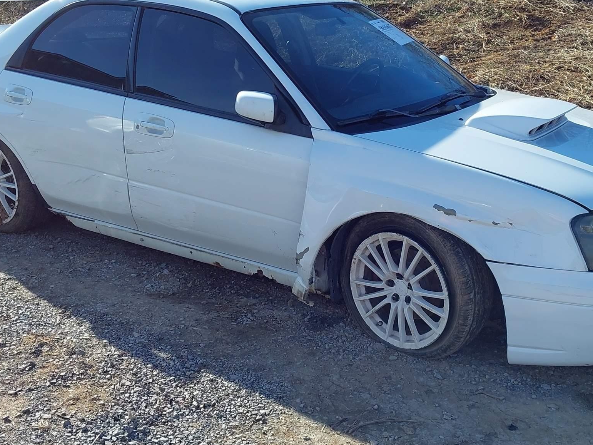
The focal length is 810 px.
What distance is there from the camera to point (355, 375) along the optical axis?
147 inches

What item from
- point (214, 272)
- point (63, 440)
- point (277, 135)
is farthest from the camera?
point (214, 272)

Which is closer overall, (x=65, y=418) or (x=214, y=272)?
(x=65, y=418)

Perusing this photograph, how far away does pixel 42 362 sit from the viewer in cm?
388

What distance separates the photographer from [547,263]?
133 inches

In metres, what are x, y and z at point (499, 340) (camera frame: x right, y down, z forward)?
(1.00, 0.58, 3.96)

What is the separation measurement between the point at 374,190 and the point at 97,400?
59.9 inches

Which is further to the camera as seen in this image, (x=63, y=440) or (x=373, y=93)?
(x=373, y=93)

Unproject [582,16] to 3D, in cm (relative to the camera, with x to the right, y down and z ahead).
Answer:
(380, -273, 1043)

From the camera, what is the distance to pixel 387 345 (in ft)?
12.9

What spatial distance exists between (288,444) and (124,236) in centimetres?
199

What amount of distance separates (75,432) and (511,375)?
6.27ft

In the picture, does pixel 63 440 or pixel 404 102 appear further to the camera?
pixel 404 102

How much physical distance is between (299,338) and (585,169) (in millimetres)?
1611

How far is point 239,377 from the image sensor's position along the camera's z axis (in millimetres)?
3734

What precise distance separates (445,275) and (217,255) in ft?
4.46

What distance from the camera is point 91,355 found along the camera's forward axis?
3937 mm

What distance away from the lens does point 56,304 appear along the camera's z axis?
4.47 metres

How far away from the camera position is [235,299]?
14.9 ft

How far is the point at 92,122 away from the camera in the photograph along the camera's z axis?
4.59 meters

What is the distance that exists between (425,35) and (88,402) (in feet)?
26.0

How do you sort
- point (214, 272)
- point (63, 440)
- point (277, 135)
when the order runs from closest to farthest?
point (63, 440), point (277, 135), point (214, 272)

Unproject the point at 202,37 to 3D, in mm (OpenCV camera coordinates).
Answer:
(-508, -998, 4364)
